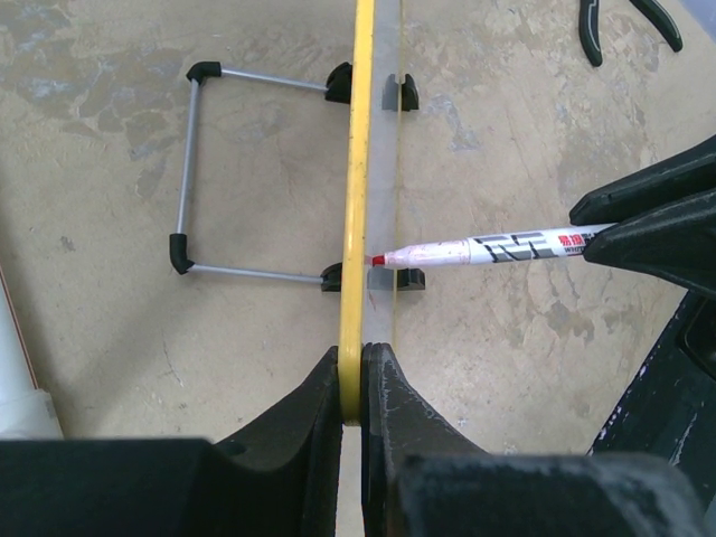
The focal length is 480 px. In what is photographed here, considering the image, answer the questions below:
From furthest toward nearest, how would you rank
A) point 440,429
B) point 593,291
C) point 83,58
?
point 593,291 → point 83,58 → point 440,429

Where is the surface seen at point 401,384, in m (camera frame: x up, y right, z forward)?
(-0.026, 0.010, 0.107)

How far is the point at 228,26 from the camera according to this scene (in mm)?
368

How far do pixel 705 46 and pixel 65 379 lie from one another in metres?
0.68

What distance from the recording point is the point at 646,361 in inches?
15.62

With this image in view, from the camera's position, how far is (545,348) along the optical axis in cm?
37.5

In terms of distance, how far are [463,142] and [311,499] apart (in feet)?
1.23

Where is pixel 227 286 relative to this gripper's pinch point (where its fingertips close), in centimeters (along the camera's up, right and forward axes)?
(1.3, -8.8, 17.7)

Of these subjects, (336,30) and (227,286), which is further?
(336,30)

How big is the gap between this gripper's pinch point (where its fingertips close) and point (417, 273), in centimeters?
19.9

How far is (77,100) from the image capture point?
0.33m

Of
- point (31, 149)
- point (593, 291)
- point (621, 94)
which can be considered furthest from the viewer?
point (621, 94)

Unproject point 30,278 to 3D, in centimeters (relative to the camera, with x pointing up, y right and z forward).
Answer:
(-0.6, -19.6, 29.9)

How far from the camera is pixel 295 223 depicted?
0.35m

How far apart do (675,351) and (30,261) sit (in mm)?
494

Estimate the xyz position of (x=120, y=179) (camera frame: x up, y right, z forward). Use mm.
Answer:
(58, -155, 324)

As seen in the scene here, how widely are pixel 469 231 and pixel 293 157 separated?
14.8cm

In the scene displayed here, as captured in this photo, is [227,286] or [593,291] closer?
[227,286]

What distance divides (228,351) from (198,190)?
111 mm

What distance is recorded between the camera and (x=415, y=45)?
40.9cm

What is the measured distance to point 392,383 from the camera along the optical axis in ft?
0.35

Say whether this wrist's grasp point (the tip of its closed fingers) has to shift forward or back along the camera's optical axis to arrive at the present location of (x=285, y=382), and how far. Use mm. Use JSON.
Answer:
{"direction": "forward", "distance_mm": 173}

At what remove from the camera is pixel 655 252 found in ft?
0.51

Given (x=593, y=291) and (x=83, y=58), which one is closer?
(x=83, y=58)

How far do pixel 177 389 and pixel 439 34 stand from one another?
0.35 metres

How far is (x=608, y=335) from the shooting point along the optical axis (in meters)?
0.39

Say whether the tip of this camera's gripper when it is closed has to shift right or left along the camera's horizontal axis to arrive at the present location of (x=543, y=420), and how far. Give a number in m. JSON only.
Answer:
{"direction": "right", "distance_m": 0.142}
